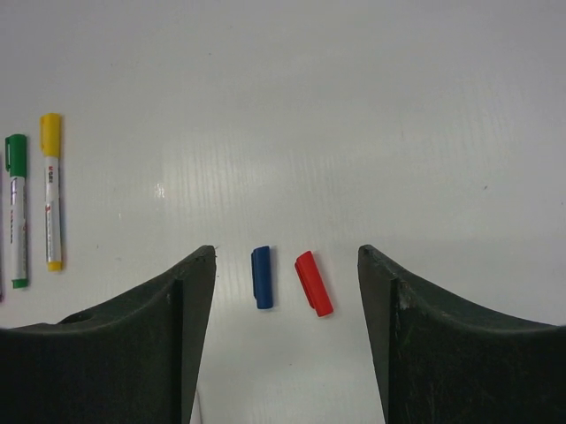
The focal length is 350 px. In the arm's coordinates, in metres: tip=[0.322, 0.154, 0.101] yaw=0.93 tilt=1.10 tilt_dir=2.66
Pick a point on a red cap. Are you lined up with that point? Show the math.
Red cap: pixel (305, 265)
Where the gripper would land if lowered straight down: (326, 262)
Offset right in the image ~ -0.012 m
Offset up in the image ~ -0.002 m
Image right, in the arm's axes = (cos(yaw), sin(yaw)) = (cos(0.93), sin(0.93)) = (0.598, 0.802)
Image up, in the arm's axes = (-sin(yaw), cos(yaw)) = (-0.802, 0.598)
Move = offset right * image right + offset up * image up = -0.012 * (0.598, 0.802) + (-0.002) * (-0.802, 0.598) = (-0.006, -0.011) m
Goal = tip + move = (0.322, 0.154) + (-0.006, -0.011) = (0.316, 0.143) m
Distance to move = sqrt((-0.006)**2 + (-0.011)**2) = 0.013 m
Lined up (within 0.02 m)? 0.013 < 0.02, so yes
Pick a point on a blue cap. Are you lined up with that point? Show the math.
Blue cap: pixel (260, 255)
Where the gripper would land if lowered straight down: (326, 262)
Offset right in the image ~ -0.044 m
Offset up in the image ~ 0.005 m
Image right, in the arm's axes = (cos(yaw), sin(yaw)) = (cos(0.93), sin(0.93)) = (0.598, 0.802)
Image up, in the arm's axes = (-sin(yaw), cos(yaw)) = (-0.802, 0.598)
Move = offset right * image right + offset up * image up = -0.044 * (0.598, 0.802) + 0.005 * (-0.802, 0.598) = (-0.030, -0.032) m
Goal = tip + move = (0.322, 0.154) + (-0.030, -0.032) = (0.292, 0.122) m
Distance to move = sqrt((-0.030)**2 + (-0.032)**2) = 0.044 m
Lined up (within 0.02 m)? 0.044 >= 0.02, so no
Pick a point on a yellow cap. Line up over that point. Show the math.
Yellow cap: pixel (49, 123)
Where the gripper would land if lowered straight down: (326, 262)
Offset right in the image ~ -0.241 m
Offset up in the image ~ 0.126 m
Image right, in the arm's axes = (cos(yaw), sin(yaw)) = (cos(0.93), sin(0.93)) = (0.598, 0.802)
Image up, in the arm's axes = (-sin(yaw), cos(yaw)) = (-0.802, 0.598)
Move = offset right * image right + offset up * image up = -0.241 * (0.598, 0.802) + 0.126 * (-0.802, 0.598) = (-0.245, -0.118) m
Goal = tip + move = (0.322, 0.154) + (-0.245, -0.118) = (0.077, 0.036) m
Distance to move = sqrt((-0.245)**2 + (-0.118)**2) = 0.272 m
Lined up before moving (within 0.02 m)? 0.272 >= 0.02, so no
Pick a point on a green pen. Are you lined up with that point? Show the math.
Green pen: pixel (16, 143)
Where the gripper would land if lowered straight down: (326, 262)
Offset right in the image ~ -0.279 m
Offset up in the image ~ 0.111 m
Image right, in the arm's axes = (cos(yaw), sin(yaw)) = (cos(0.93), sin(0.93)) = (0.598, 0.802)
Image up, in the arm's axes = (-sin(yaw), cos(yaw)) = (-0.802, 0.598)
Move = offset right * image right + offset up * image up = -0.279 * (0.598, 0.802) + 0.111 * (-0.802, 0.598) = (-0.256, -0.157) m
Goal = tip + move = (0.322, 0.154) + (-0.256, -0.157) = (0.066, -0.003) m
Distance to move = sqrt((-0.256)**2 + (-0.157)**2) = 0.300 m
Lined up (within 0.02 m)? 0.300 >= 0.02, so no
